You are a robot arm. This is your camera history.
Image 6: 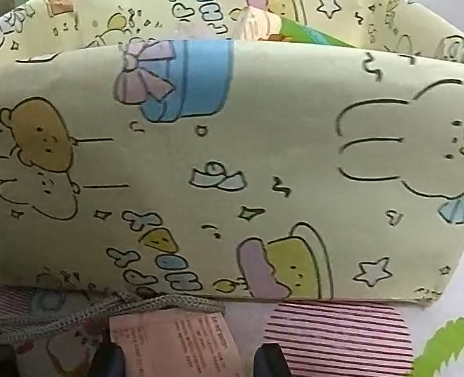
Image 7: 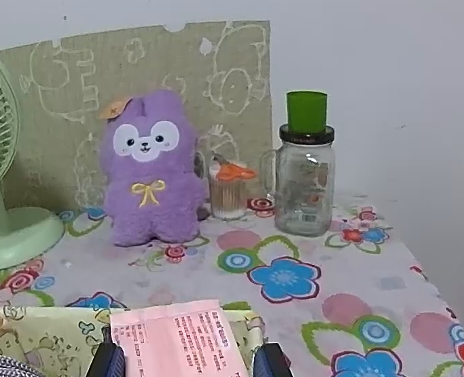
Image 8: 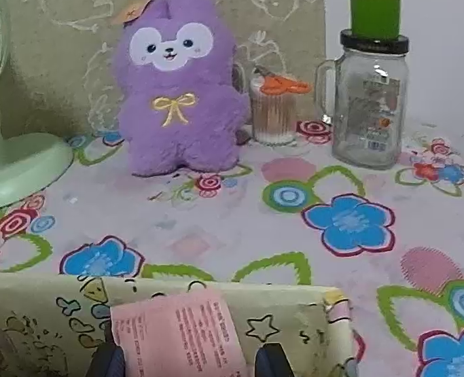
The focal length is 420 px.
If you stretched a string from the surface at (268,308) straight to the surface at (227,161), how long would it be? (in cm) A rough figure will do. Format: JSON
{"result_cm": 30}
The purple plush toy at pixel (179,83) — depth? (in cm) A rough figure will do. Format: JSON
{"result_cm": 43}
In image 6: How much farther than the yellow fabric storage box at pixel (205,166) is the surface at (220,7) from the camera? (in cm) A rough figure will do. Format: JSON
{"result_cm": 11}
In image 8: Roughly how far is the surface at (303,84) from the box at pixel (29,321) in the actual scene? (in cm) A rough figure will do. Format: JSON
{"result_cm": 37}
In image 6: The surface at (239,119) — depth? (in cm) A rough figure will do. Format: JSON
{"result_cm": 11}
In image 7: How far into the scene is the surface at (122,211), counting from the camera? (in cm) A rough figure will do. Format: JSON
{"result_cm": 55}
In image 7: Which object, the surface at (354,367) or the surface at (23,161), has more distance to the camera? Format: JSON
{"result": "surface at (23,161)"}
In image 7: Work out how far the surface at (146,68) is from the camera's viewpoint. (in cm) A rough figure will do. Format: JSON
{"result_cm": 62}
